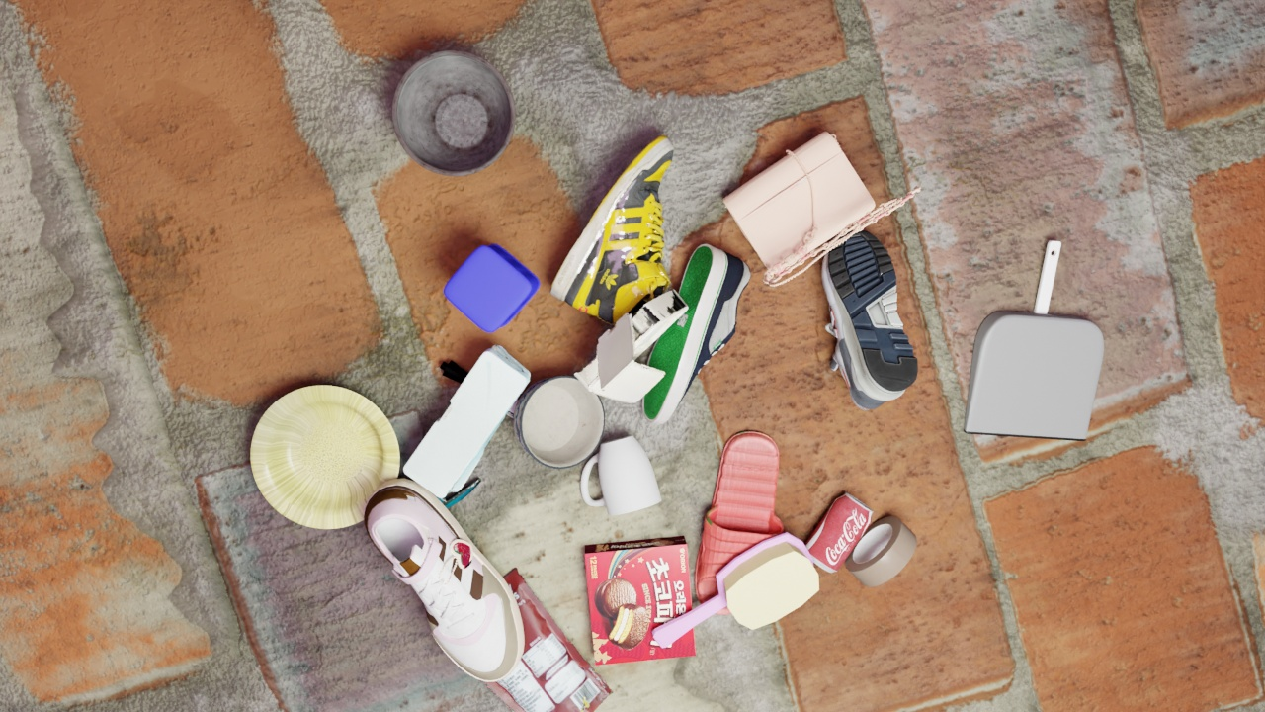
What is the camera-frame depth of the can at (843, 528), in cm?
118.7
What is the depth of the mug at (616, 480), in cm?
116.8
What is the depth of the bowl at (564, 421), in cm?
114.2
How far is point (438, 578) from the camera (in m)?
1.055
